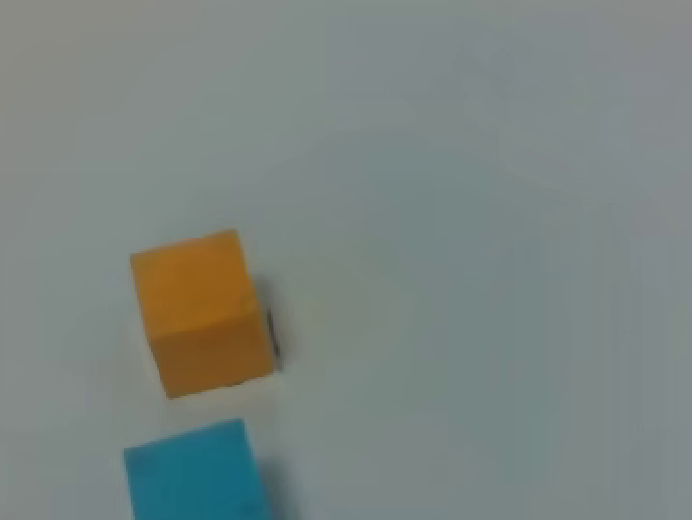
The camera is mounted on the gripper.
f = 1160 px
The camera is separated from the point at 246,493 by 357 mm.
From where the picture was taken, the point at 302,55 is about 552 mm away.
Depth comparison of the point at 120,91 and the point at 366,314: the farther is the point at 120,91.
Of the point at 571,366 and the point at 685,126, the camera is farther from the point at 685,126.
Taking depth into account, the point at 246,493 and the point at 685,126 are 260 mm apart.
